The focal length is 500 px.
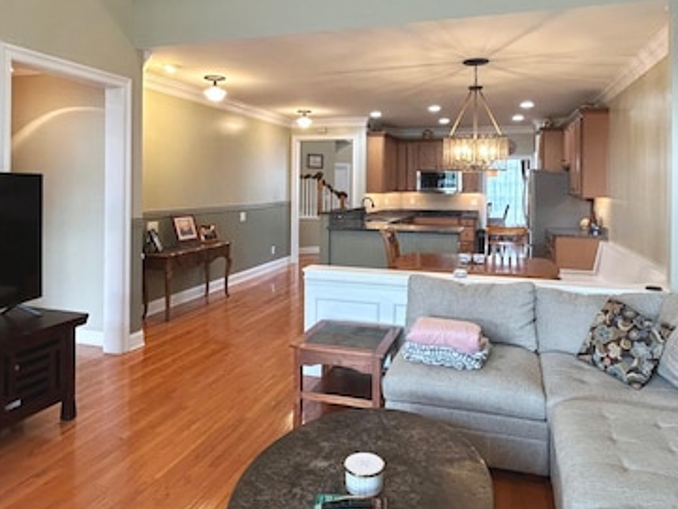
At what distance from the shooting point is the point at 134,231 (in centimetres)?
431

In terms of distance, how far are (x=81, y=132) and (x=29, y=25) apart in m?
1.15

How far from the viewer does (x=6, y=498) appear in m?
2.46

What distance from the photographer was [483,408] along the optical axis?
2468 millimetres

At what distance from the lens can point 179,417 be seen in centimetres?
320

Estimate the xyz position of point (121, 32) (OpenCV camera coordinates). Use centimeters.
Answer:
(-178, -183, 385)

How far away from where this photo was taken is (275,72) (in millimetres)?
4687

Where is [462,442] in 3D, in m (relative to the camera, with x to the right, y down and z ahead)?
(0.45, 0.66, 1.91)

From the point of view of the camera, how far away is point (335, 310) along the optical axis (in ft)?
11.8

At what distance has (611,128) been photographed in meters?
5.07

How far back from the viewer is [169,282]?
17.3ft

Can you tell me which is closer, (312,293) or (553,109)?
(312,293)

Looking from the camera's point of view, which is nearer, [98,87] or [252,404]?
[252,404]

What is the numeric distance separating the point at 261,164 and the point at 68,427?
500cm

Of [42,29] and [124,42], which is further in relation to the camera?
[124,42]

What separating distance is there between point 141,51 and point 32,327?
242 cm

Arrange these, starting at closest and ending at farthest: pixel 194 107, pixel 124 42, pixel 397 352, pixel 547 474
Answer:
pixel 547 474, pixel 397 352, pixel 124 42, pixel 194 107

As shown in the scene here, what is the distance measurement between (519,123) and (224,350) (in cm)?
615

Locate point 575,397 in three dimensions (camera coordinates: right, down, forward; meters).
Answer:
(1.08, 0.62, 2.35)

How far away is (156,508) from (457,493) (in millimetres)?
1433

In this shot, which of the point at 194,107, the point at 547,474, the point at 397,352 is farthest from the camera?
the point at 194,107

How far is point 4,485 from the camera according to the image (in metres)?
2.56

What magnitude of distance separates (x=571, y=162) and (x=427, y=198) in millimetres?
3181
